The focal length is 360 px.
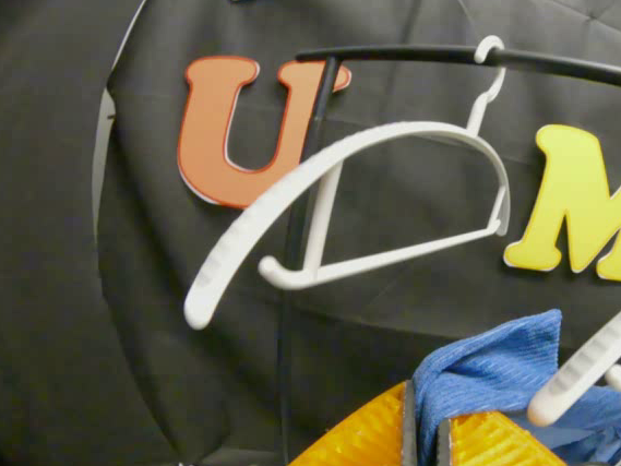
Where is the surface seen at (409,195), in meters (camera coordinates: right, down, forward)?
(0.150, -0.065, 0.515)

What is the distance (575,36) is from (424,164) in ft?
1.327

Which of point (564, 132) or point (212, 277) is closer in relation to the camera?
point (212, 277)

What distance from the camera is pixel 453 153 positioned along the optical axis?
487 mm

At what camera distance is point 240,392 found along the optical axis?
0.715 m

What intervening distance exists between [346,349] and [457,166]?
1.350 ft

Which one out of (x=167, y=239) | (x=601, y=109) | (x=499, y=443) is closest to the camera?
(x=499, y=443)

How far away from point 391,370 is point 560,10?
83.8 cm

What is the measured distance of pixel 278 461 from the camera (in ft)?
2.447

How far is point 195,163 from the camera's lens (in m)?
0.570

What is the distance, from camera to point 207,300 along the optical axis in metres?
0.107

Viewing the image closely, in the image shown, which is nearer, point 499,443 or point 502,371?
point 499,443

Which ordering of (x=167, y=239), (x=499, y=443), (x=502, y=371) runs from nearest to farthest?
(x=499, y=443) < (x=502, y=371) < (x=167, y=239)

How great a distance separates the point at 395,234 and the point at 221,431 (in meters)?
0.711

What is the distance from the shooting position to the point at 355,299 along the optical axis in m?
0.573

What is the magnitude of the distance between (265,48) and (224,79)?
0.088 meters

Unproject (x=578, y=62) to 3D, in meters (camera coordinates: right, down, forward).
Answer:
(0.158, -0.129, 0.147)

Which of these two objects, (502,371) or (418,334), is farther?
(418,334)

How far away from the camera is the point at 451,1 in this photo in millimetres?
428

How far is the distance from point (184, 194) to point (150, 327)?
34.0 cm

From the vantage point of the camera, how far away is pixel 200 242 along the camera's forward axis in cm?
61.4

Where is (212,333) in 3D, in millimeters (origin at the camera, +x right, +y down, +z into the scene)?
(-214, 224, 673)

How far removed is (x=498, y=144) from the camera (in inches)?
18.50
